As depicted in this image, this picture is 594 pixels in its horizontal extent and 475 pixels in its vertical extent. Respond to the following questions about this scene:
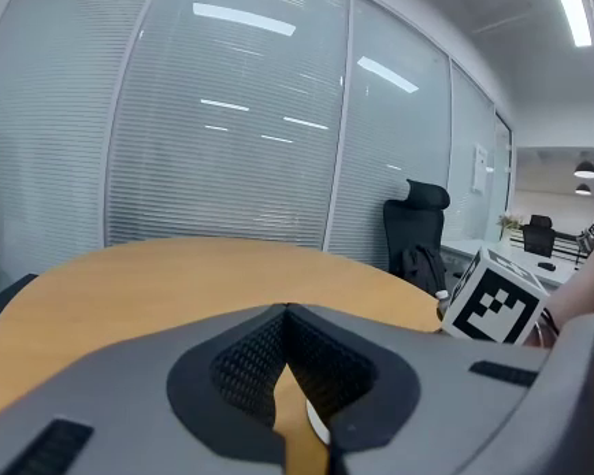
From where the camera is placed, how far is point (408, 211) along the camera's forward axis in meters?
1.15

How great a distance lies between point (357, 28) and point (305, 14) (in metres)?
0.34

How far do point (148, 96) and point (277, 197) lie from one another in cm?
73.6

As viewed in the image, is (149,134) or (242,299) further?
(149,134)

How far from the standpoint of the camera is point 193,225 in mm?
841

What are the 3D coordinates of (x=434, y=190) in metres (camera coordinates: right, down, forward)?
(0.823, -0.253, 1.092)

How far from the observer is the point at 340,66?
2.833ft

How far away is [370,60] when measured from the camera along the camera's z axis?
91.1 centimetres

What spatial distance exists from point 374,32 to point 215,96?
3.566ft

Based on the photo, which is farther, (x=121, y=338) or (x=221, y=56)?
(x=221, y=56)

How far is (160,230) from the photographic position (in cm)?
79.3

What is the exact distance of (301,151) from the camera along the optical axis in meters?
0.93

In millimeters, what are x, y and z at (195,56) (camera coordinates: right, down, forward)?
(-441, -773, 625)

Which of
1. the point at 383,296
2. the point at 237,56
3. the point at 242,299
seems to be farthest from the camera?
the point at 237,56

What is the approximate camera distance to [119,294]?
1.112 feet

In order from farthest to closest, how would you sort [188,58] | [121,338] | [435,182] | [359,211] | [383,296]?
[435,182] > [359,211] > [188,58] > [383,296] > [121,338]

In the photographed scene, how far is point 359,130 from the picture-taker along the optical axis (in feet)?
3.28

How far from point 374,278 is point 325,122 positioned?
760mm

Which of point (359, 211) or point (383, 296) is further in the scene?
point (359, 211)

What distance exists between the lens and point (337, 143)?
3.201ft

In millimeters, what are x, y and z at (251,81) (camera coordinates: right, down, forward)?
(-201, -694, 747)

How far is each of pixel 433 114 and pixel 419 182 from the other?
0.64 m

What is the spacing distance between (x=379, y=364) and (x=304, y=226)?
3.212 ft
